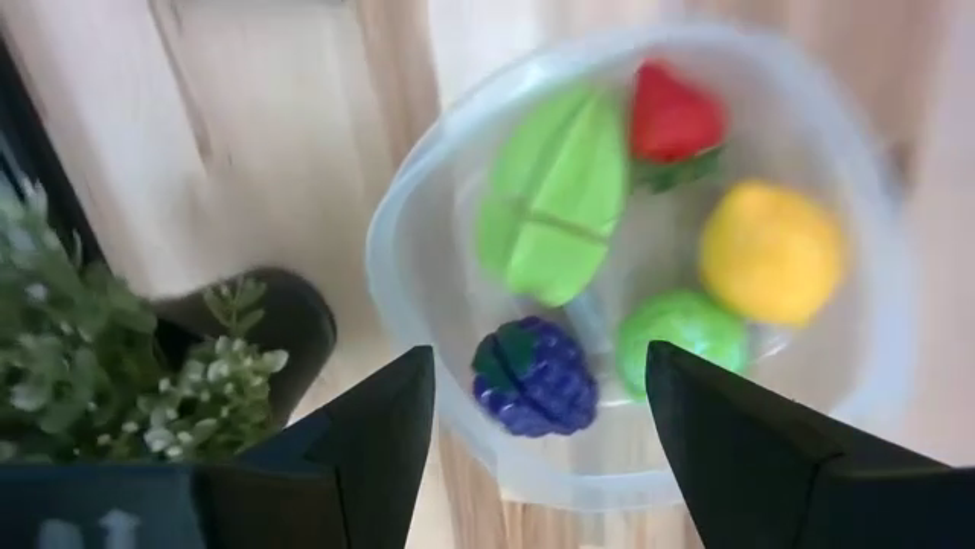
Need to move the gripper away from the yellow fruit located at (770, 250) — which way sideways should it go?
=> left
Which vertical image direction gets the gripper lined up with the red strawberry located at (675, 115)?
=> up
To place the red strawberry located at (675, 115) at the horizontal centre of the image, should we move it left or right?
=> left
